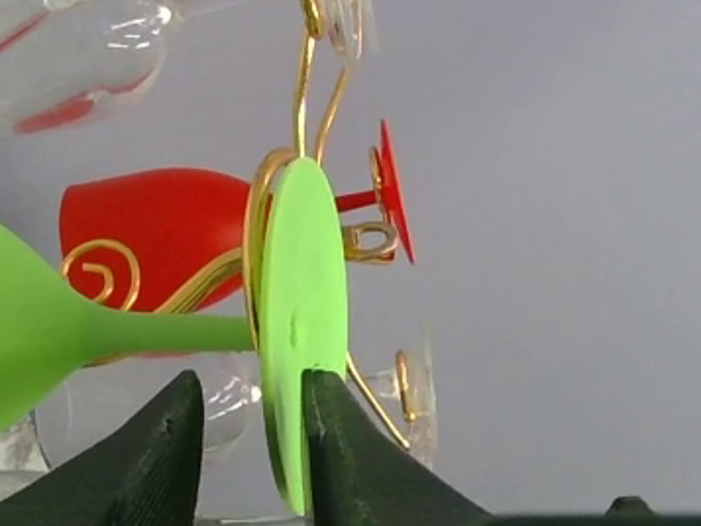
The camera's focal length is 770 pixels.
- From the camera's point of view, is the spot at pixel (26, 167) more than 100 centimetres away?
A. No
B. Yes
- A
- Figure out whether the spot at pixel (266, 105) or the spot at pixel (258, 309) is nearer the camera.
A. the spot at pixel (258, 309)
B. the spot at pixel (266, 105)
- A
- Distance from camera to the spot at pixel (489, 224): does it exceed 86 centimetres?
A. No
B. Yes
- A
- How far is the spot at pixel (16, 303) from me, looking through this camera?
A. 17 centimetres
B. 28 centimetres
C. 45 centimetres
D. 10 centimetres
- A
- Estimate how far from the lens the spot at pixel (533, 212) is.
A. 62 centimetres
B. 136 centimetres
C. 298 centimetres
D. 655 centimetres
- A
